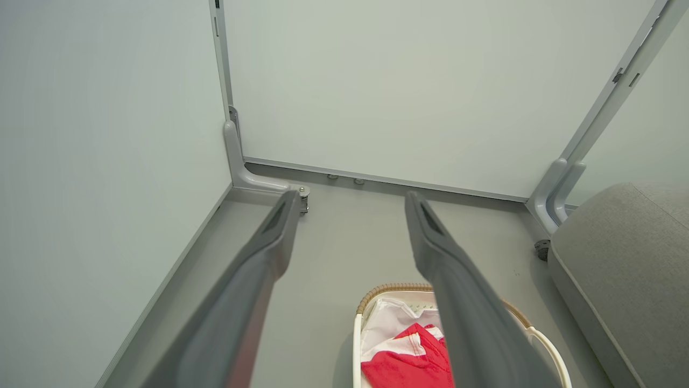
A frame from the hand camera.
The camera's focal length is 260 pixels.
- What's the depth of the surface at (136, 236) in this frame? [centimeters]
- Roughly 38.3 cm
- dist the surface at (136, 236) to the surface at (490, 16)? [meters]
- Roughly 0.796 m
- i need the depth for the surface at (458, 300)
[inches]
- Roughly 2.6 in
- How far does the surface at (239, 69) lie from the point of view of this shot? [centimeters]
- Roughly 65.8 cm
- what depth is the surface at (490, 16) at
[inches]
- Roughly 22.3 in
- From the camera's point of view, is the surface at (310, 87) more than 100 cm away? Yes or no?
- No
